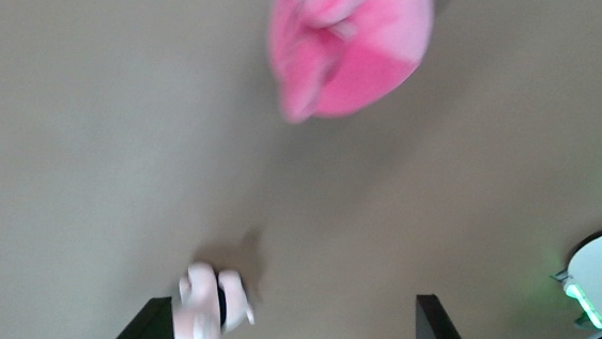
**Question:** The pink toy located at [352, 21] — how much sideways and how much up or down to line up (millimetres)?
**Answer:** Right by 38mm, up by 145mm

**Question:** how much further does the gripper need to advance to be level with the pink toy located at [352, 21]
Give it in millimetres.
**Answer:** 196mm

